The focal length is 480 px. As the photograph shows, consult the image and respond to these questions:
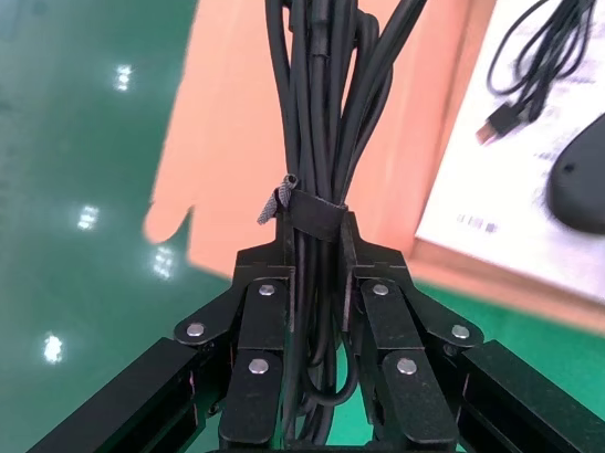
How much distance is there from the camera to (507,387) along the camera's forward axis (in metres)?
0.093

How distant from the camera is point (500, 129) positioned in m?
0.303

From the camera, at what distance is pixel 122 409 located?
0.084 meters

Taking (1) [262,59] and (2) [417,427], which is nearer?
(2) [417,427]

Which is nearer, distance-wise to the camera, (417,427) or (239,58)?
(417,427)

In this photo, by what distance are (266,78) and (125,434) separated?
34.8cm

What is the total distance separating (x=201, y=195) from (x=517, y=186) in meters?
0.253

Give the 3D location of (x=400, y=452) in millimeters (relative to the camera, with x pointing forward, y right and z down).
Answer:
(71, 14, 33)

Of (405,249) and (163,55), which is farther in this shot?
(163,55)

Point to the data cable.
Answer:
(322,94)

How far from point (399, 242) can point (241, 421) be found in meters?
0.266

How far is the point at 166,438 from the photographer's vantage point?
0.308 ft

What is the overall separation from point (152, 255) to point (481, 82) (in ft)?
1.221

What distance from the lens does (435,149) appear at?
336 millimetres

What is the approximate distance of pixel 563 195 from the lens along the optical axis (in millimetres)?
268

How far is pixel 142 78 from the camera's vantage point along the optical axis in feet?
1.833

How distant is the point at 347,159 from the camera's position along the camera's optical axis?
149 mm

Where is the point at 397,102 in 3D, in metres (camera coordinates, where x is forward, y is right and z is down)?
(0.322, 0.063, -0.083)
